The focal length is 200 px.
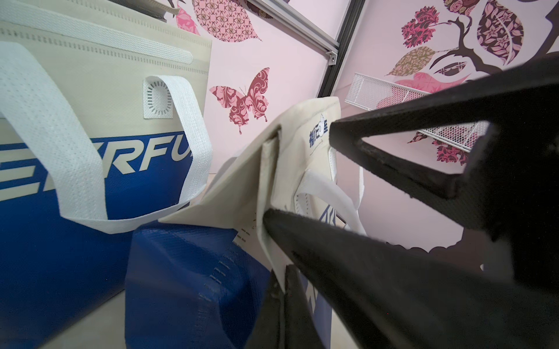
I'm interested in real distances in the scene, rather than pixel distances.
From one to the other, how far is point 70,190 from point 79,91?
0.063 m

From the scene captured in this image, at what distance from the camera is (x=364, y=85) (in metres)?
0.581

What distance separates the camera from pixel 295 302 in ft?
0.231

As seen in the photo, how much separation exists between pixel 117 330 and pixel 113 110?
19.9 centimetres

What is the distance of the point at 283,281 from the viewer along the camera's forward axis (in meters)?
0.082

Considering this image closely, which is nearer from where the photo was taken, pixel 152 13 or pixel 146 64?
pixel 146 64

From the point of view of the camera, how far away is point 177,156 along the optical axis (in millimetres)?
198

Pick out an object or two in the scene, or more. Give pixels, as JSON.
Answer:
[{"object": "bag", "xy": [290, 169]}]

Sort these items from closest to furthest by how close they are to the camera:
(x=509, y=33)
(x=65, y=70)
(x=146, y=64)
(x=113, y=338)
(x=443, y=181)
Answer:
(x=443, y=181)
(x=65, y=70)
(x=146, y=64)
(x=113, y=338)
(x=509, y=33)

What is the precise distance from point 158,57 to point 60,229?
0.474 ft

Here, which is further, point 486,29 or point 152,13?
point 486,29

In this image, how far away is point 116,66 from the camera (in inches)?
5.57

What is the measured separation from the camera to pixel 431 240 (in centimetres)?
46.2

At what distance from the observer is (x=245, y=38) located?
477 millimetres

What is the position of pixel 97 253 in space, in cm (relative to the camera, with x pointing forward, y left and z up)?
(17.2, 16.2, -7.1)

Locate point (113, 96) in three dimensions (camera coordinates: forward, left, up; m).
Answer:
(0.140, 0.121, 0.048)

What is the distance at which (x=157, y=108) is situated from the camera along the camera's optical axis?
0.549 ft

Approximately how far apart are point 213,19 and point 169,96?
13.83 inches
